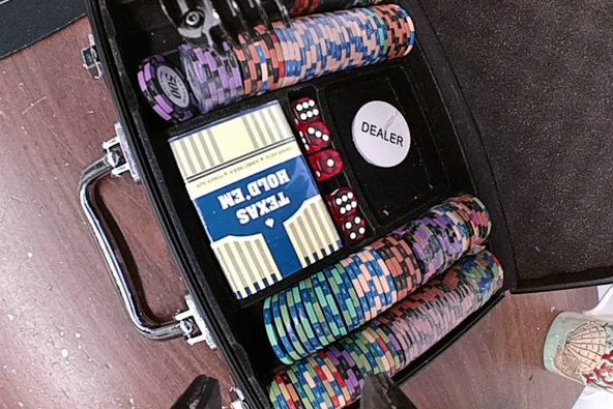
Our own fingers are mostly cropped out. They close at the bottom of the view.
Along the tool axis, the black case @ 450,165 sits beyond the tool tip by 16 cm.
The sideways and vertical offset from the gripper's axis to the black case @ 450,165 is 11 cm to the right and 2 cm up.
